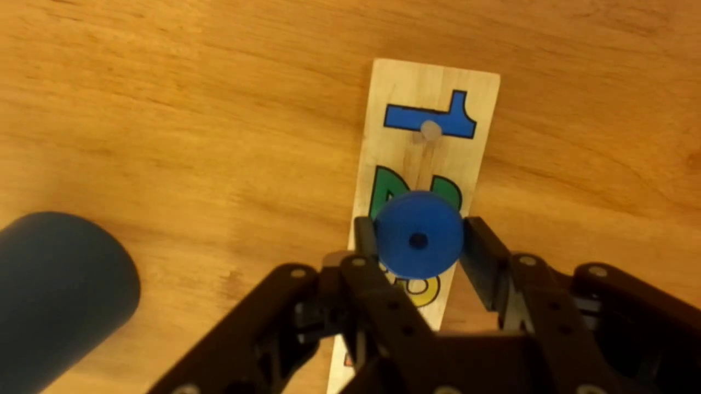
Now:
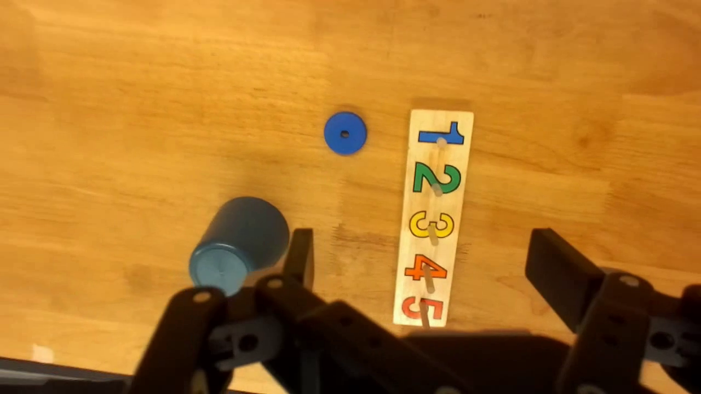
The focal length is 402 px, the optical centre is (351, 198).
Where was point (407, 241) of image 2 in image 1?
hidden
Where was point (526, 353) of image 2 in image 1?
on the gripper
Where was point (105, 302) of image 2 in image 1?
out of view
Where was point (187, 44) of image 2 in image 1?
out of view
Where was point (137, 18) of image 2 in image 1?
out of view
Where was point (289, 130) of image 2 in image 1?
[132, 92]
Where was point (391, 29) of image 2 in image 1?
out of view
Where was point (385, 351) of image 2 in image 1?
on the gripper
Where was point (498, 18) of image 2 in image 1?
out of view
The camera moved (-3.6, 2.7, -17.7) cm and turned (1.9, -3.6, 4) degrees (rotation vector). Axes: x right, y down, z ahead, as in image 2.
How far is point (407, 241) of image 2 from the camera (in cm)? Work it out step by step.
Match in image 1: hidden, so can't triangulate
Estimated depth ≈ 39.2 cm
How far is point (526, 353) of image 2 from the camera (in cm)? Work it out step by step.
Match in image 1: it moves with the camera, so can't triangulate
Estimated depth ≈ 9.0 cm
